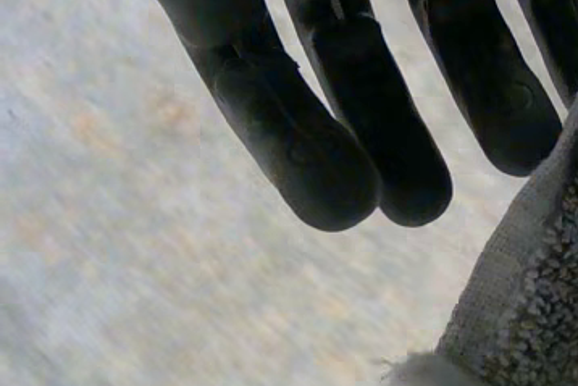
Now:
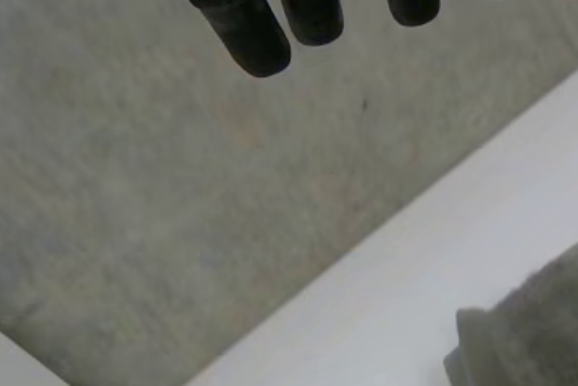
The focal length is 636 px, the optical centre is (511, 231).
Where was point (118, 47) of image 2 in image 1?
[230, 313]
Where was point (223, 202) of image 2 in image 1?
out of view
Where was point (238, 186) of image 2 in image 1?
out of view
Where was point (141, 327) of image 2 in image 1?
out of view
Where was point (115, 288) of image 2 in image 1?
out of view
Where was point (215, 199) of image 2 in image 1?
out of view
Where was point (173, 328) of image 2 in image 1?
out of view
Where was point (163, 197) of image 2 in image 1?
out of view
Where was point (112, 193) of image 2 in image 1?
out of view
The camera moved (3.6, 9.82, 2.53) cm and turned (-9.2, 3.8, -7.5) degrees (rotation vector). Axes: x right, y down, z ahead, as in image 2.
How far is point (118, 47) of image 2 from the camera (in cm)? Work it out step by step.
In image 1: (230, 313)
Lens distortion: small
With the camera's turn undone = (230, 313) rotated by (9.2, -3.8, 7.5) degrees = (177, 170)
Parallax in y = 170 - 47 = 123 px
Pixels from centre = 170 - 231 = -61 px
Depth = (focal length * move down - pixels from centre * move ahead) / parallax = (636 * 9.82 - (-61) * 2.53) / 123 = (6245.52 - (-154.33)) / 123 = 6399.85 / 123 = 52.0 cm
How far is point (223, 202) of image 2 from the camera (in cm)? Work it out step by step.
In image 1: out of view, so can't triangulate
Estimated depth ≈ 56.6 cm
